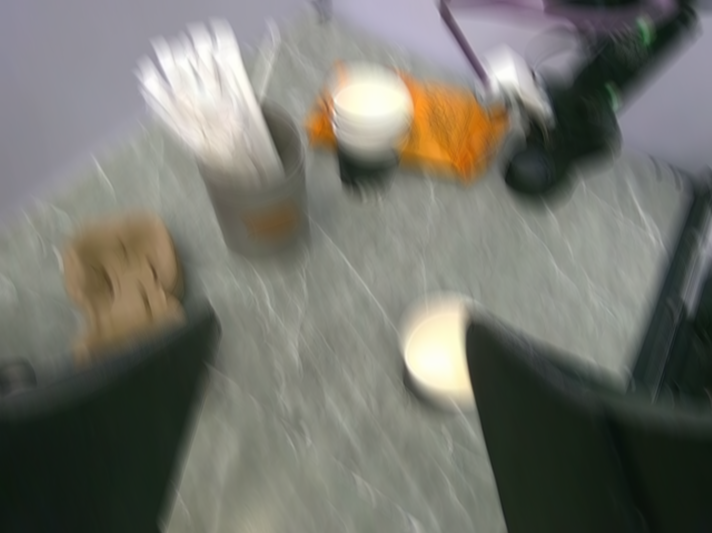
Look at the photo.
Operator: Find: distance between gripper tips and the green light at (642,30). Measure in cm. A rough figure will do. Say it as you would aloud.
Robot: Thirty-eight centimetres.
